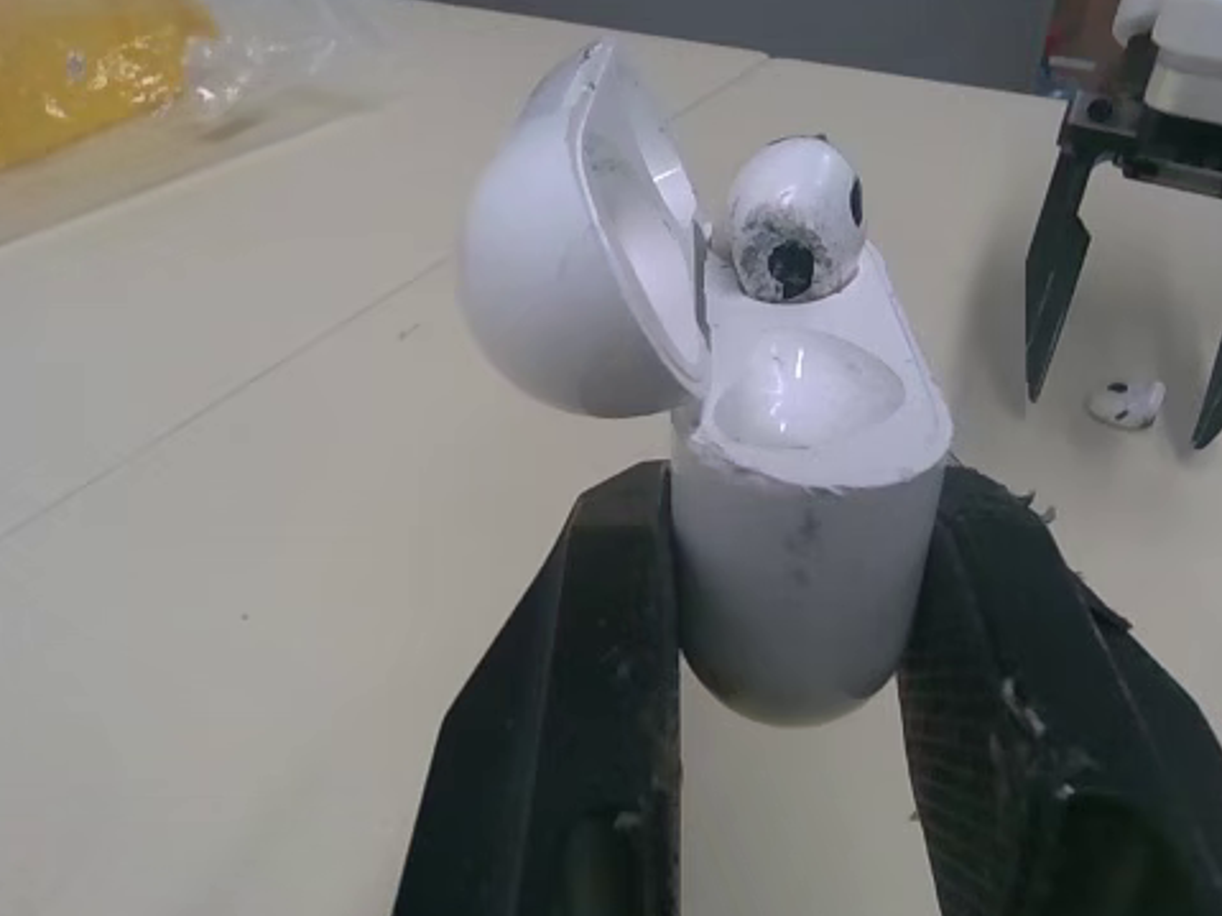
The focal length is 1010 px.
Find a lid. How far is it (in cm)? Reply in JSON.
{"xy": [582, 243], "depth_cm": 6.9}
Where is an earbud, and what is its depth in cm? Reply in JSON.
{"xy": [797, 192], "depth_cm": 8.0}
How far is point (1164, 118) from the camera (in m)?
0.25
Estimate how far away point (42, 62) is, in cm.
43.4
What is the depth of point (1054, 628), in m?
0.07
